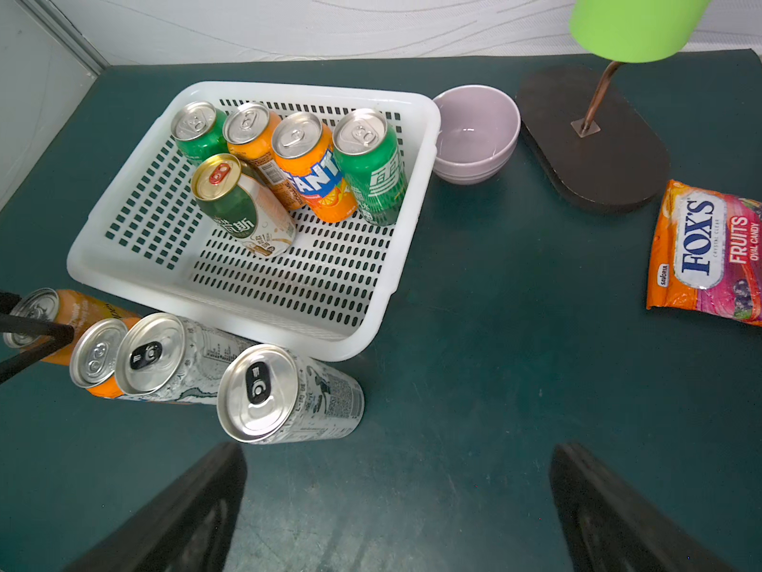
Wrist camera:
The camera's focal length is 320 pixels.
best vertical move in the frame to get away from the orange can located at (300, 141): down
The sideways direction that takes the gripper away from the bright green can located at (367, 153) is right.
Horizontally, the gripper falls on this side of the orange can located at (300, 141) in the photo: right
Direction to move the gripper sideways, away from the white Monster can located at (284, 400): right.
Toward the bright green can located at (367, 153), the white Monster can located at (284, 400) must move in the image in this vertical direction: up.
the depth move for the white Monster can located at (284, 400) to reach the bright green can located at (367, 153), relative to the camera, is farther
Judged by distance to the camera, the white Monster can located at (284, 400) versus the orange can located at (300, 141) is closer.
